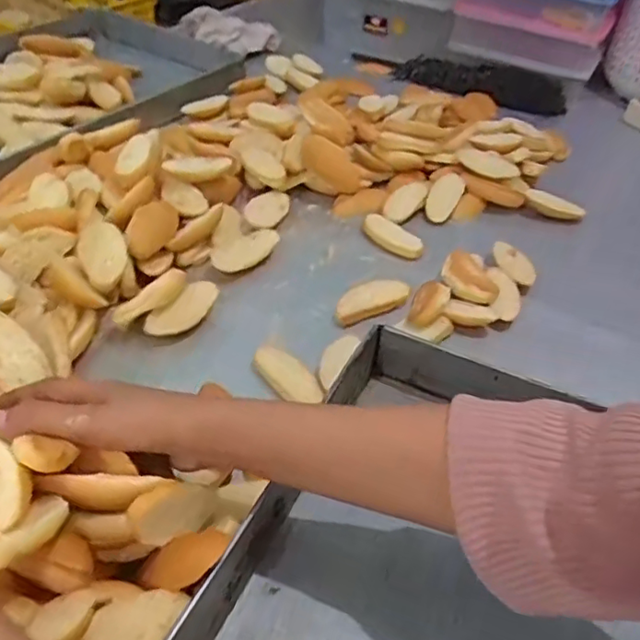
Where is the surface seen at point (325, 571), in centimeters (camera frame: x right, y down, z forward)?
(0.4, 19.3, 43.6)

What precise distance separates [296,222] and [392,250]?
0.441 feet

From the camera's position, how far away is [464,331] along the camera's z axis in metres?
0.653

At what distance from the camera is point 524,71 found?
1.170 metres

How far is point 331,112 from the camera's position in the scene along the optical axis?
897mm

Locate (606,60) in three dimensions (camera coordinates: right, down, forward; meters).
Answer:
(0.566, -0.511, 1.166)

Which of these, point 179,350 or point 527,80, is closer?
point 179,350

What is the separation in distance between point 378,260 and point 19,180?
0.520 meters

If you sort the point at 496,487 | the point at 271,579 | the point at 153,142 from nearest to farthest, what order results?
the point at 496,487 < the point at 271,579 < the point at 153,142

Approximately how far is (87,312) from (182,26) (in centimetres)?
96.2

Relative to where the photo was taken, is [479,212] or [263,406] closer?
[263,406]

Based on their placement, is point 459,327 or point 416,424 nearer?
point 416,424

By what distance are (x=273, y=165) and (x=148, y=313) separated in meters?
0.330

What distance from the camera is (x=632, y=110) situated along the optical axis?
109.7cm

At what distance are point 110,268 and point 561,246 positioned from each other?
62.9cm

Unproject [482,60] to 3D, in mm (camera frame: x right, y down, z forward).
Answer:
(327, -516, 1194)

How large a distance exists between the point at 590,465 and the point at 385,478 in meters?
0.118

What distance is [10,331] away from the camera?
0.449 m

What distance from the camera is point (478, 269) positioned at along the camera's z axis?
2.244 ft

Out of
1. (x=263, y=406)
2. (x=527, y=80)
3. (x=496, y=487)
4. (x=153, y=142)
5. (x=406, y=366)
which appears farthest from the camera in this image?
(x=527, y=80)

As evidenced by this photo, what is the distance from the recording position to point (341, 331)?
2.125 feet

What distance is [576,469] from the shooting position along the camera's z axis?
30.0cm

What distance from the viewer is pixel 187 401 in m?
0.391
